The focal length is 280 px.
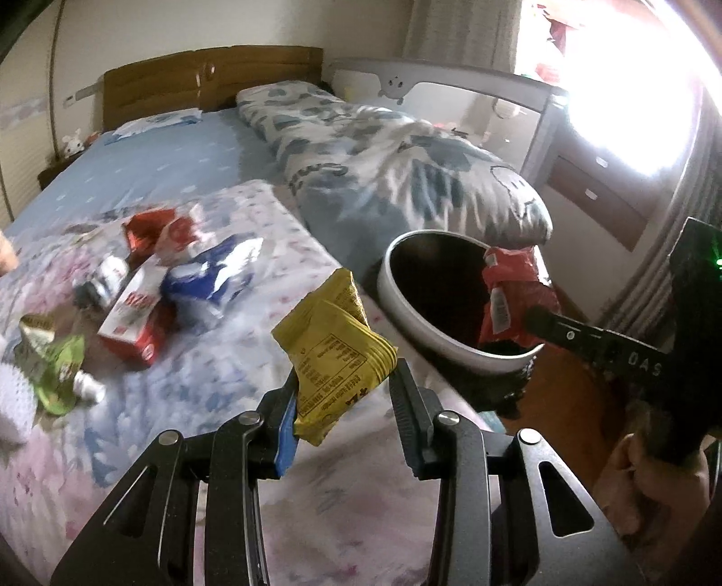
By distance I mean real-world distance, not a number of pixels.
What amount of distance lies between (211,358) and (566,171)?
5.694ft

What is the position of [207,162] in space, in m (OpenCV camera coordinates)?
(-0.448, -0.425, 0.735)

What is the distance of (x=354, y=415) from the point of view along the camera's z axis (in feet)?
0.572

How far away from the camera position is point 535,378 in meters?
1.007

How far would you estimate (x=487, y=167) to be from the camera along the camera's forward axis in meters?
0.508

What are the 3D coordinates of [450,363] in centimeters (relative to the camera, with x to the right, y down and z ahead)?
(8.6, 5.7, 21.7)

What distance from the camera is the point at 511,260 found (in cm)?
16.4

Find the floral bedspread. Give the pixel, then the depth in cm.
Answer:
(226, 374), 18.3 cm

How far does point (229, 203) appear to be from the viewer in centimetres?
36.5

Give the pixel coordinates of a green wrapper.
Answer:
[59, 365]

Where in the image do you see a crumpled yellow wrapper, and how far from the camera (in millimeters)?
(336, 350), 100 millimeters

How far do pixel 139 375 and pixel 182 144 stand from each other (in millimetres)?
1169

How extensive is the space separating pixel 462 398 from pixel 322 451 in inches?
4.56

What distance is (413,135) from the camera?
66.1 cm

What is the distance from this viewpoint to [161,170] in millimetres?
686

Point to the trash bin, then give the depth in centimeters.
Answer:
[469, 350], 20.5 centimeters

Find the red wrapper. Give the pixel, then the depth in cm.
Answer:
(508, 293), 15.7 cm

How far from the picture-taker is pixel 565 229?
119.2 centimetres

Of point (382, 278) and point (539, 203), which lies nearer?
point (382, 278)

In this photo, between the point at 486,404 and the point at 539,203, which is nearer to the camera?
the point at 486,404

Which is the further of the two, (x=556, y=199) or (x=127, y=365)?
(x=556, y=199)

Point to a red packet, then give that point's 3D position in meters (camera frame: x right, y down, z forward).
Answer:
[145, 228], at (-0.206, -0.069, 0.223)

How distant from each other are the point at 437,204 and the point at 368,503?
0.417 meters
